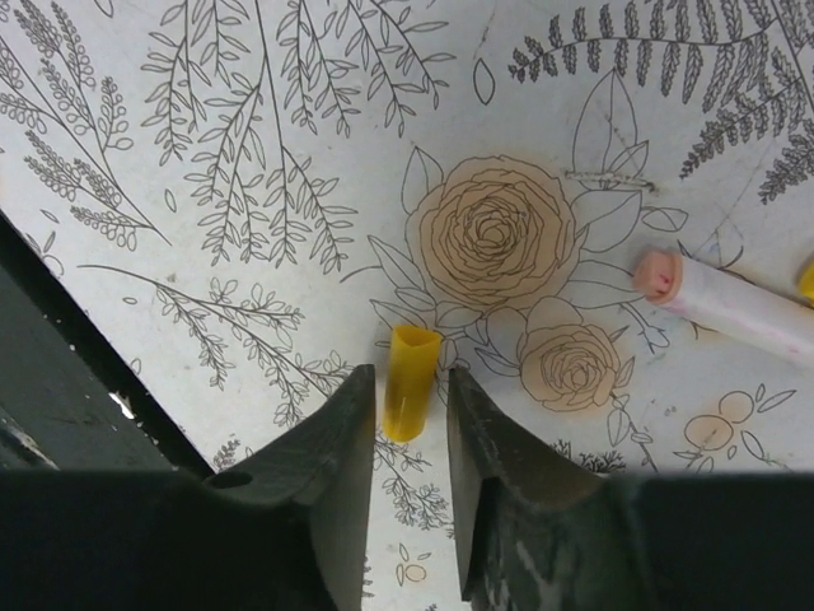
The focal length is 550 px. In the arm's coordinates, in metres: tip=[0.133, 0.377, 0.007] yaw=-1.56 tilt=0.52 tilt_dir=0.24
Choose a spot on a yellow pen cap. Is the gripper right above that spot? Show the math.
Yellow pen cap: pixel (415, 343)
Spot straight below the gripper: (411, 376)
Offset right in the image ≈ 0.001 m
Offset up in the image ≈ 0.010 m
Image right, in the arm's axes = (cos(yaw), sin(yaw)) = (cos(-1.56), sin(-1.56)) = (0.011, -1.000)
Image up, in the arm's axes = (-sin(yaw), cos(yaw)) = (1.000, 0.011)
Move = offset right * image right + offset up * image up = 0.001 * (0.011, -1.000) + 0.010 * (1.000, 0.011) = (0.010, -0.001) m
New position = tip + move = (0.133, 0.377) + (0.010, -0.001) = (0.143, 0.376) m
Distance to move = sqrt(0.010^2 + (-0.001)^2) = 0.010 m
Lined up (within 0.02 m)? 0.010 < 0.02, so yes
